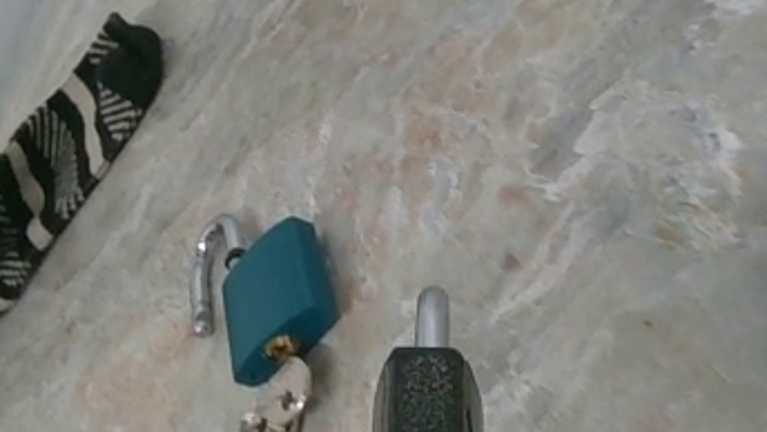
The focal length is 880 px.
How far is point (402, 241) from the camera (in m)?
0.232
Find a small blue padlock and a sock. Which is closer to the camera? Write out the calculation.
Small blue padlock: at (279, 301), depth ~ 23.8 cm
Sock: at (32, 190), depth ~ 43.6 cm
Depths: 23.8 < 43.6
Answer: small blue padlock
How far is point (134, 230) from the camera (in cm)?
35.6
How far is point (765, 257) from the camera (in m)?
0.157
